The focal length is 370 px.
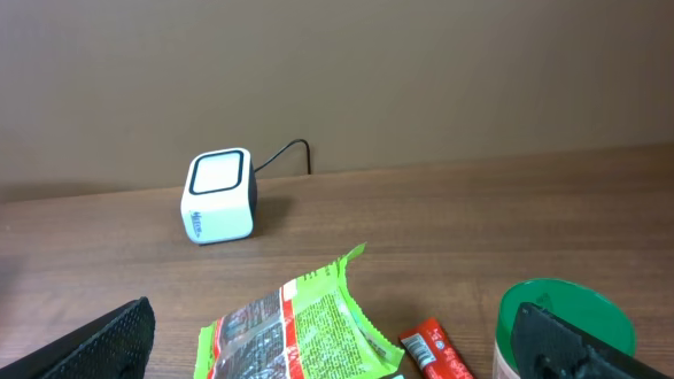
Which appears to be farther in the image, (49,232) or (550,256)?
(49,232)

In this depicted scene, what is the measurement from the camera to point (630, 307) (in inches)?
12.11

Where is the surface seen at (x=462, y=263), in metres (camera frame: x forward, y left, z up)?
(0.385, -0.129, -0.076)

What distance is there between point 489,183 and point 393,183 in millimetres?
136

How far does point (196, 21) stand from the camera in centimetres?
53.5

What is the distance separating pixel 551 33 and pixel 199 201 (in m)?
0.520

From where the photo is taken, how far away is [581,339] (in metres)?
0.072

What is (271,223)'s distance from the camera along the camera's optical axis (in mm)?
509

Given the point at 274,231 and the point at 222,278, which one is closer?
the point at 222,278

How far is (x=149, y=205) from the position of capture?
62.1 cm

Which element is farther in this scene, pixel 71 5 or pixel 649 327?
pixel 71 5

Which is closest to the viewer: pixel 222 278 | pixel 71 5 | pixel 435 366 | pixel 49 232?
pixel 435 366

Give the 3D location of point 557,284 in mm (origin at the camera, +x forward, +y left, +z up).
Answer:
(228, -134, -58)

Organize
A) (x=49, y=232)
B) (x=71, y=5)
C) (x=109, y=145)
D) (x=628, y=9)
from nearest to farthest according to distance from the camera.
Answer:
1. (x=628, y=9)
2. (x=71, y=5)
3. (x=49, y=232)
4. (x=109, y=145)

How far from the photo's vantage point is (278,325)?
0.893ft

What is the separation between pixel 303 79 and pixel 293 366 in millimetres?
428

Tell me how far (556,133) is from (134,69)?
0.665m

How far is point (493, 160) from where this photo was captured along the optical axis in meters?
0.585

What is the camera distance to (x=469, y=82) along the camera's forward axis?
0.543m

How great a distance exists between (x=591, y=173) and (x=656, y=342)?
0.942 ft

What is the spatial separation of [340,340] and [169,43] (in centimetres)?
51.4

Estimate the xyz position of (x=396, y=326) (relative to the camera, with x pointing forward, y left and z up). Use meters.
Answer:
(0.324, -0.052, -0.119)

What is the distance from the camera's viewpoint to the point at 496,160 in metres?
0.583
